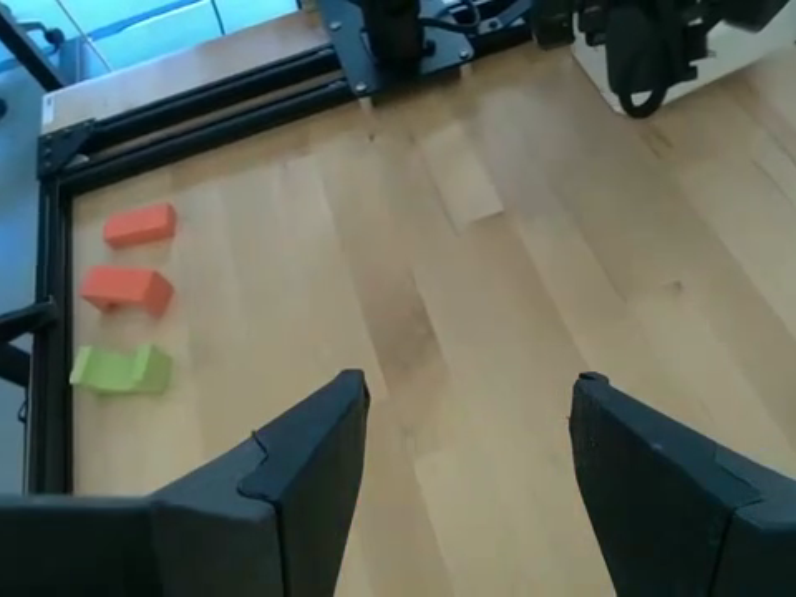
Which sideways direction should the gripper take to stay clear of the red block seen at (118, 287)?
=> Right.
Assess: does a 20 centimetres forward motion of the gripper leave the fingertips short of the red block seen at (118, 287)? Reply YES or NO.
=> YES.
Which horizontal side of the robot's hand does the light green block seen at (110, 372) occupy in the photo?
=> Left.
